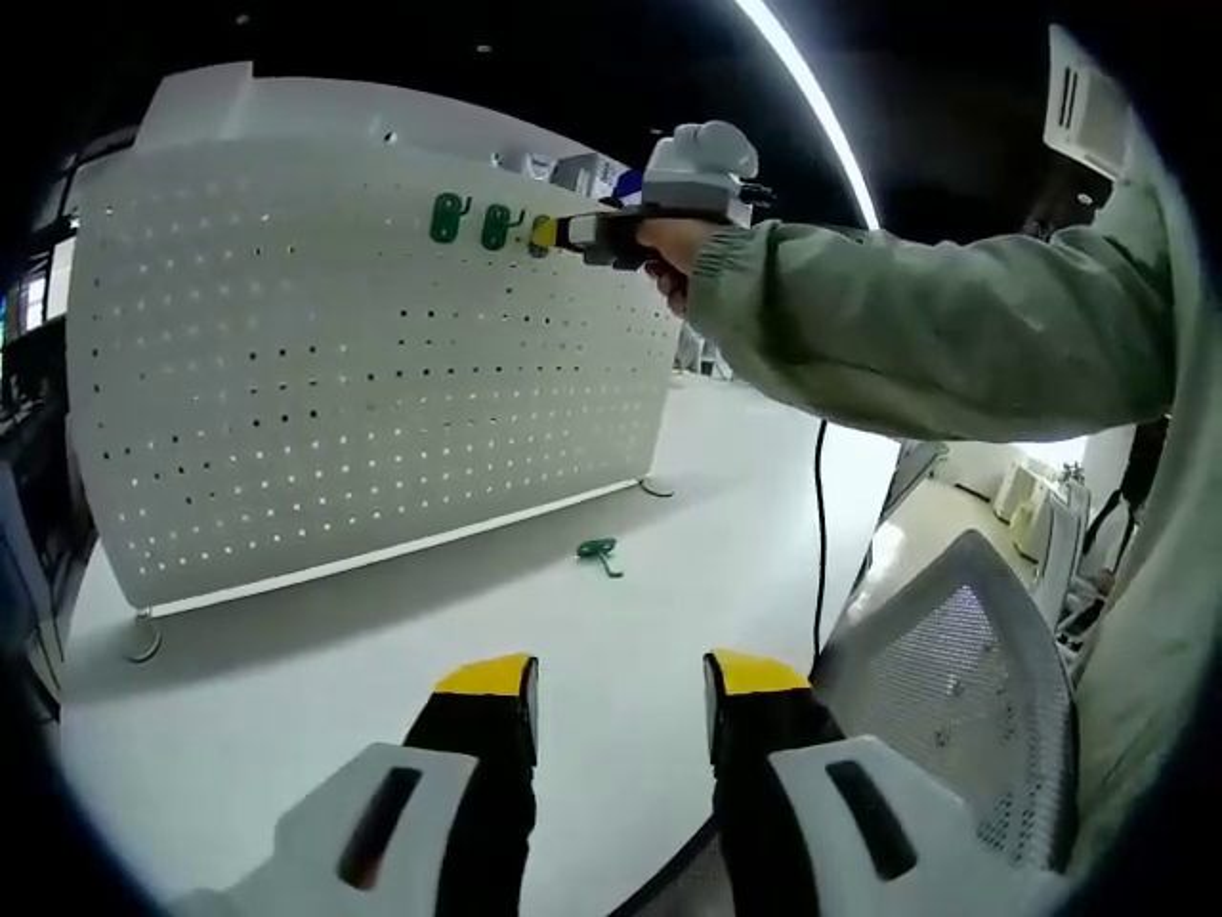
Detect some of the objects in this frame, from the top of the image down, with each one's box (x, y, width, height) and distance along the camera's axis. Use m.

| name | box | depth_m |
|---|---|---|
| green hook | [430, 193, 42, 52] | 0.266 |
| green hook | [481, 204, 44, 46] | 0.304 |
| green hook | [577, 539, 47, 40] | 0.425 |

